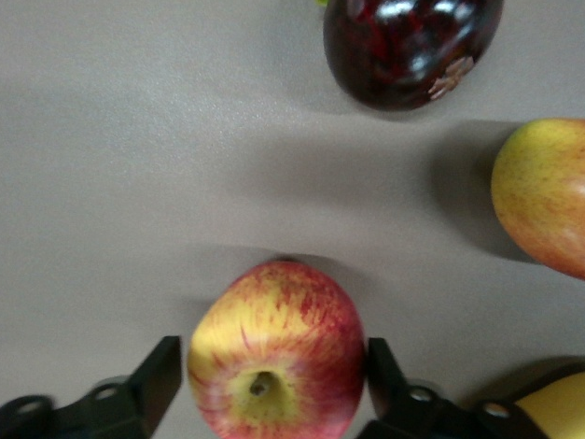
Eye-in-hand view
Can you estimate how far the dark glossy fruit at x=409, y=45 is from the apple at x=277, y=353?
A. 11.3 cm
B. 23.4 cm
A

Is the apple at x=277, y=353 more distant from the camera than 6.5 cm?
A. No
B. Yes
B

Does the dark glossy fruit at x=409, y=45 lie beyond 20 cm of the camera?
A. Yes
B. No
B

